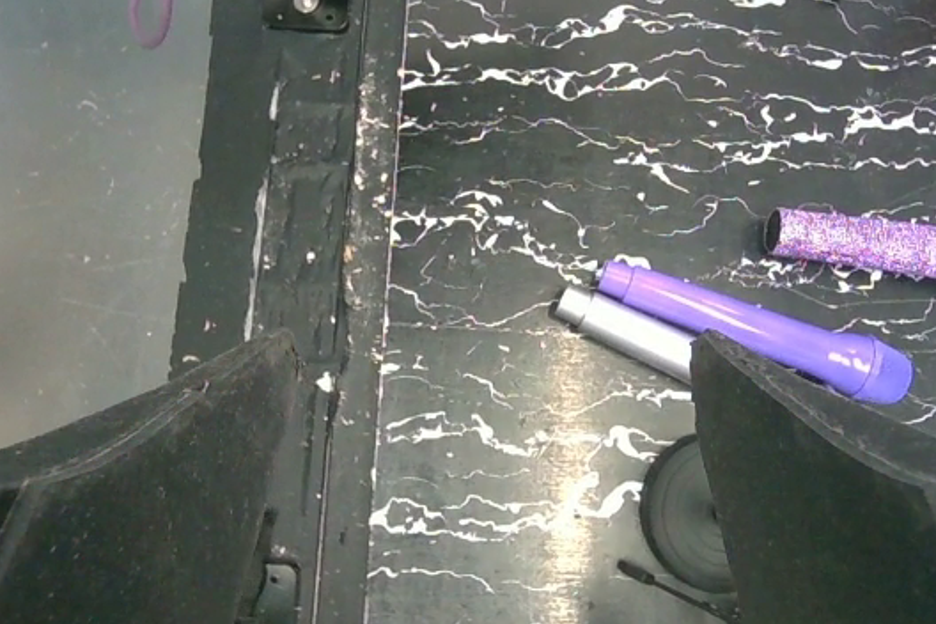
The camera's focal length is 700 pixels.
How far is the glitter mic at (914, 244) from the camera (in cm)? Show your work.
Real size ≈ 3.9 cm
Edge pixels: (912, 275), (917, 223)
Size in the image = √((917 − 912)² + (275 − 223)²) = 52 px
Depth = focal length × real size ÷ size in the image = 700 × 3.9 ÷ 52 = 52.5 cm
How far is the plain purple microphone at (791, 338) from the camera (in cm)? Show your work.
Real size ≈ 23.1 cm
Edge pixels: (609, 264), (909, 387)
Size in the image = √((909 − 609)² + (387 − 264)²) = 324 px
Depth = focal length × real size ÷ size in the image = 700 × 23.1 ÷ 324 = 49.9 cm
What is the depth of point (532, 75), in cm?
57.5
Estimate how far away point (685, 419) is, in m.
0.521
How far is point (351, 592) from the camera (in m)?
0.485
